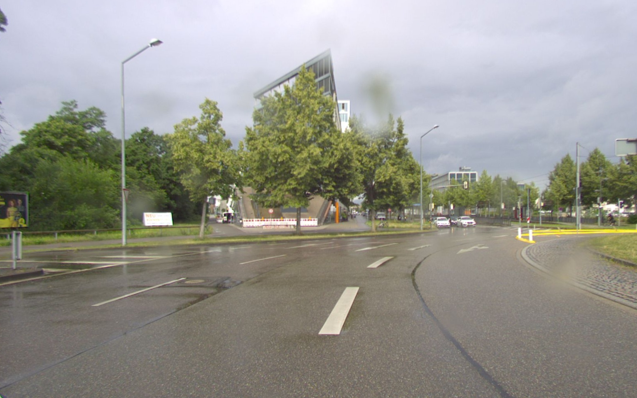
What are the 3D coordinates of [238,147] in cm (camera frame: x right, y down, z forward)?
(-550, -341, 2880)

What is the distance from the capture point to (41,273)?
452 inches

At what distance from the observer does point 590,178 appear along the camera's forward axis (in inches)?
2762

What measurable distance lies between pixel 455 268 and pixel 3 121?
32195 millimetres

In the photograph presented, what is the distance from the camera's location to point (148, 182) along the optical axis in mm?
61379

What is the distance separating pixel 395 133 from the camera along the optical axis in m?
38.7

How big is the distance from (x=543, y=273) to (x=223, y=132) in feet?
70.8

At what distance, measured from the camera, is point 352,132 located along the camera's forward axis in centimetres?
3901

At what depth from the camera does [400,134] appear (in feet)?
130

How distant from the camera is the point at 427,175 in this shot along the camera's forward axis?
64962 millimetres

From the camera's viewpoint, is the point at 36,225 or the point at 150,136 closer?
the point at 36,225

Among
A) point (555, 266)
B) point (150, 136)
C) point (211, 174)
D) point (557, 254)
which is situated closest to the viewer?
point (555, 266)

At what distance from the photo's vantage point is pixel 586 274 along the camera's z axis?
8.11m

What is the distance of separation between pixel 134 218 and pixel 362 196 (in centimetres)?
3689

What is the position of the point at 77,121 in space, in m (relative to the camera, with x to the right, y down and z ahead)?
(-31.87, -9.93, 56.54)

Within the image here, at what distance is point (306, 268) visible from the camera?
11.4 m

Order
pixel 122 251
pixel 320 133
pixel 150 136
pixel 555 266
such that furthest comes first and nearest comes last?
pixel 150 136 > pixel 320 133 > pixel 122 251 > pixel 555 266

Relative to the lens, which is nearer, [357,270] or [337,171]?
[357,270]

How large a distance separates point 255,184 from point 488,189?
44367 millimetres

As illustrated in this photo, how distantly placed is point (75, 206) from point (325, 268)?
3401 cm

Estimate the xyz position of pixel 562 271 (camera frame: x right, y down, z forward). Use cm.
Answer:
(542, 155, 881)

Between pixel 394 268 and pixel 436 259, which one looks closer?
pixel 394 268

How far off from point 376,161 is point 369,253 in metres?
21.6
